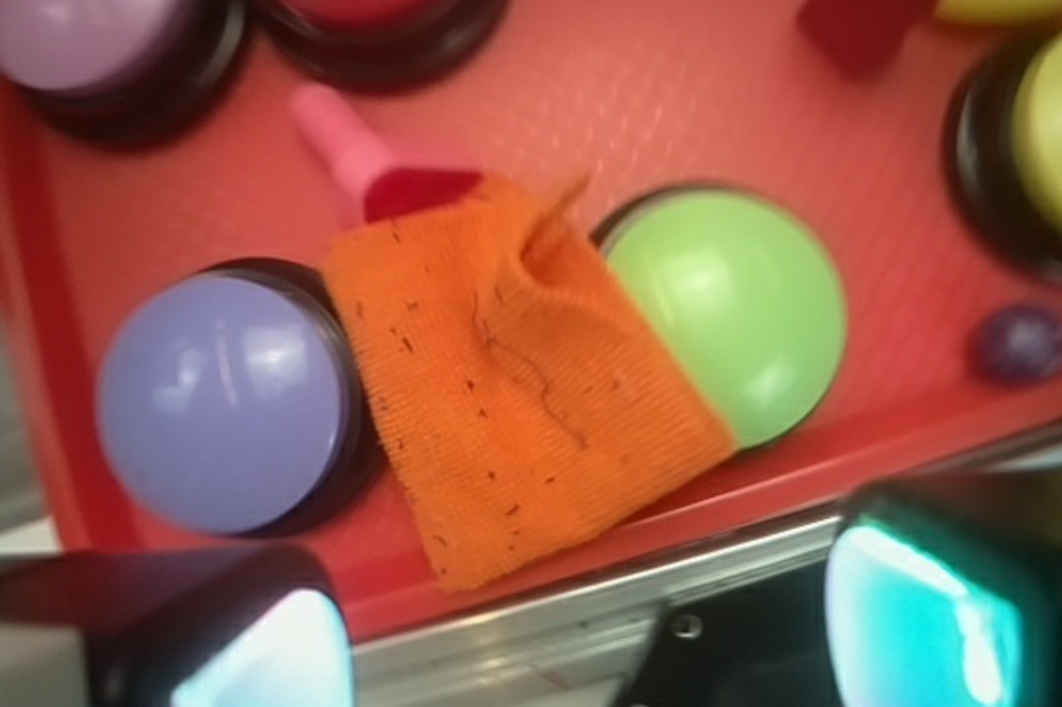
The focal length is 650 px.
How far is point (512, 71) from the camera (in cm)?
22.7
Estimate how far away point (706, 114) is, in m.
0.228
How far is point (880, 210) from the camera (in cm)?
22.7
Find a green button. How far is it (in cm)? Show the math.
Pixel: (776, 357)
Edges: (668, 192), (820, 399)
Size in the image = √((820 - 668)² + (399 - 192)²) = 257 px
Actual size ≈ 7.6 cm
Depth = focal length · actual size / size in the image = 650 · 7.6 / 257 = 19.2 cm
